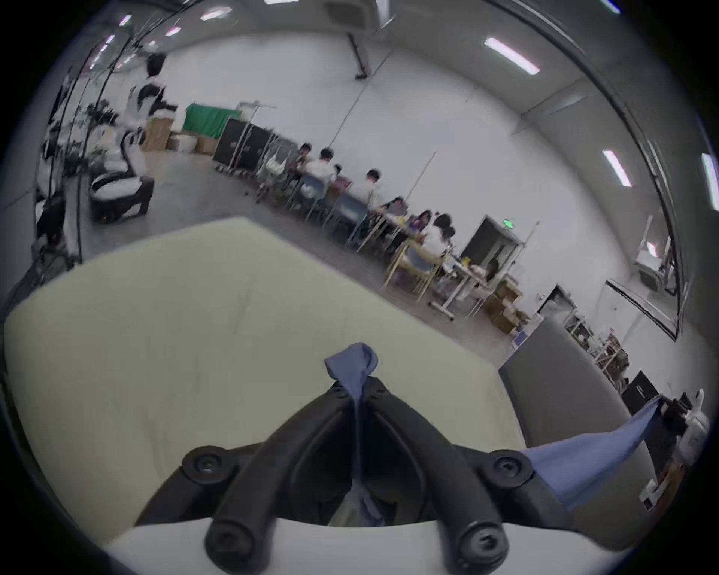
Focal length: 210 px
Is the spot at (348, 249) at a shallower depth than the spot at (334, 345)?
no
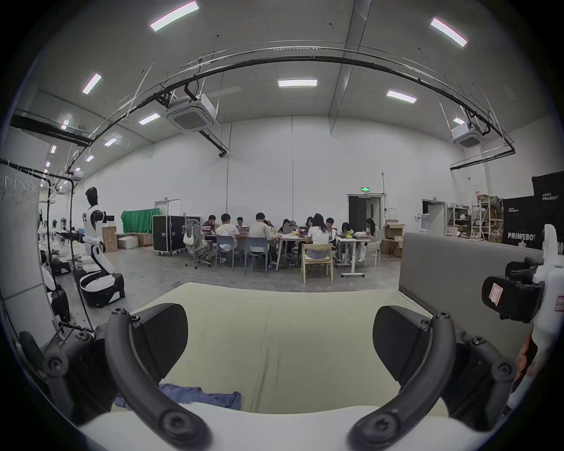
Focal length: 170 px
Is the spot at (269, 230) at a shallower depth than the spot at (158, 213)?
yes
